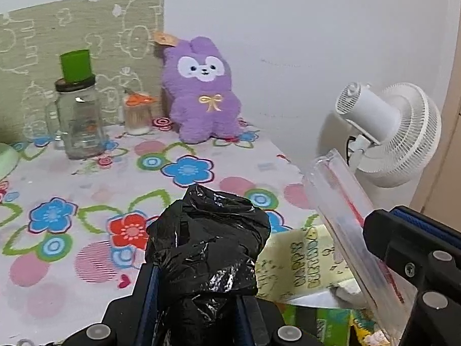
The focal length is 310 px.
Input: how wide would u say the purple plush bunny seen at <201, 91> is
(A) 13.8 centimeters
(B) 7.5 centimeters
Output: (A)
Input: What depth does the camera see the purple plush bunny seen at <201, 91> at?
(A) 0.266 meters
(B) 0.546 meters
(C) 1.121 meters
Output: (B)
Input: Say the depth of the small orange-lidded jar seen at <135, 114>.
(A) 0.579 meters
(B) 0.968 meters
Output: (A)
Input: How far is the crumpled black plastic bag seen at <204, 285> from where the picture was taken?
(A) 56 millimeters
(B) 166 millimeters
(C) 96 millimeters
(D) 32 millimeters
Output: (C)
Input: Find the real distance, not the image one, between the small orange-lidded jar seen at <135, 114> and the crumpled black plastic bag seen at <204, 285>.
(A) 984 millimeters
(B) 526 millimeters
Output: (B)
